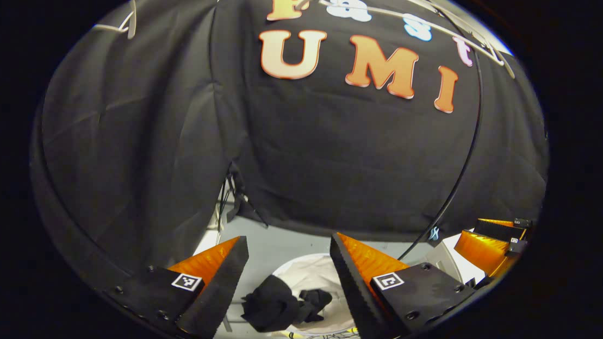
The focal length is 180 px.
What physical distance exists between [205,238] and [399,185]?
113.1cm

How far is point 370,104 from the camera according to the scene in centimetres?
69.6

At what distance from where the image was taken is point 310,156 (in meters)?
0.840

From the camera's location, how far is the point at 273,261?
80.0 centimetres

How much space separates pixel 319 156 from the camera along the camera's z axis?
835mm

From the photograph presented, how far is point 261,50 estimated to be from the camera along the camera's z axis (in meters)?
0.598

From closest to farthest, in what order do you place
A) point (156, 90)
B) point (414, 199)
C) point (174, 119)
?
point (156, 90) → point (174, 119) → point (414, 199)

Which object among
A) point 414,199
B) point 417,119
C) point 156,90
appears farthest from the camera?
point 414,199

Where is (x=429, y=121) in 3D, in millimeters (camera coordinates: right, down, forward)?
(660, -264, 675)

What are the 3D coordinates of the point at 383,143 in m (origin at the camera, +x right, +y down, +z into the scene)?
(0.402, -0.140, 0.773)

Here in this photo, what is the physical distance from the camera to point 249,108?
808 mm

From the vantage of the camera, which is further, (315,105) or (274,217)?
(274,217)

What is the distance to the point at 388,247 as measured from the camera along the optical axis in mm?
953

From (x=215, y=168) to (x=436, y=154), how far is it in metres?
1.206

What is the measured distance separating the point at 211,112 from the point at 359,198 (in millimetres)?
937

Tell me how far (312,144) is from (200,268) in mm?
768

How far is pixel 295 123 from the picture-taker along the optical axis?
0.778 m

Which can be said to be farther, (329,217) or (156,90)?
(329,217)

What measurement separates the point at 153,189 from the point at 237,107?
61.1cm

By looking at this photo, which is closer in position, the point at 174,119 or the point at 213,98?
the point at 174,119

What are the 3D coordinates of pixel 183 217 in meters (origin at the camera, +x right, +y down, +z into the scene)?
(-0.572, 0.276, 0.683)

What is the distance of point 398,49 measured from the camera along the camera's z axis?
549mm

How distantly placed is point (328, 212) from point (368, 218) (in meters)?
0.267
